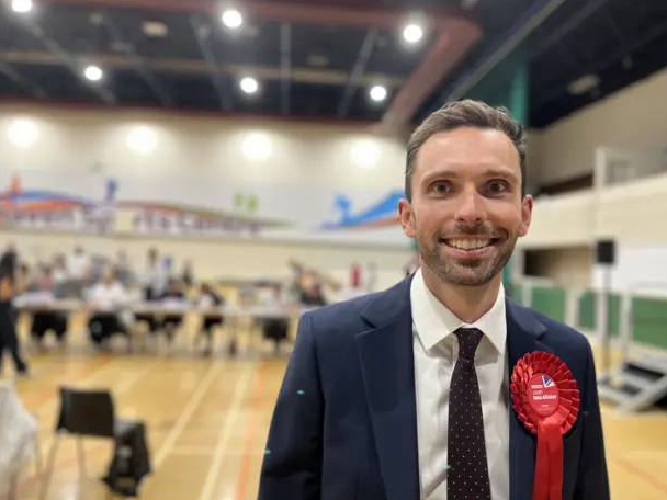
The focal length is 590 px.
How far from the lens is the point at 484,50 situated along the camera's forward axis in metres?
6.96

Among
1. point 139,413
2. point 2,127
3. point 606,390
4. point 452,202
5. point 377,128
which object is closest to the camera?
point 452,202

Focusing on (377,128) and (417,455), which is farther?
(377,128)

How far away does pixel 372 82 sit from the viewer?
12476 millimetres

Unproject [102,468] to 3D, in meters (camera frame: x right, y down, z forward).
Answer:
(-1.77, 1.68, 4.57)

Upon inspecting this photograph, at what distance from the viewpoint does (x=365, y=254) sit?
46.5ft

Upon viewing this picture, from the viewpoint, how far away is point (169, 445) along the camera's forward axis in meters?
5.22

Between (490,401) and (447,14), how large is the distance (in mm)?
7390

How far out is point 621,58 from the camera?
11.4 meters

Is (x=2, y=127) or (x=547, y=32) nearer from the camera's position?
(x=547, y=32)

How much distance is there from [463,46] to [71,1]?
17.1 ft

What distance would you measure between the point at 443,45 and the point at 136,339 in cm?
713

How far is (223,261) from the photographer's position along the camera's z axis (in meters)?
15.1

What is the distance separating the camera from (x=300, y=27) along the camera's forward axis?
10.1 meters

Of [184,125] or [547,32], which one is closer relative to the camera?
[547,32]

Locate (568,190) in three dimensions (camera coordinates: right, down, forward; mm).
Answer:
(6410, -1630, 16218)

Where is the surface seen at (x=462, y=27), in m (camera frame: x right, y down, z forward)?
(1.68, -2.89, 7.72)

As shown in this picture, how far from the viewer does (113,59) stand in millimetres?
11923

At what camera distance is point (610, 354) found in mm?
10826

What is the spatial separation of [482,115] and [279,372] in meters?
7.67

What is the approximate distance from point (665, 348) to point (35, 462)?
920 cm

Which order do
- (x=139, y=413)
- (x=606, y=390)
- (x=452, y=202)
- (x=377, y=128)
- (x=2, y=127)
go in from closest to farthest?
(x=452, y=202)
(x=139, y=413)
(x=606, y=390)
(x=377, y=128)
(x=2, y=127)

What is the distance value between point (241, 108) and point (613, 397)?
1126 centimetres
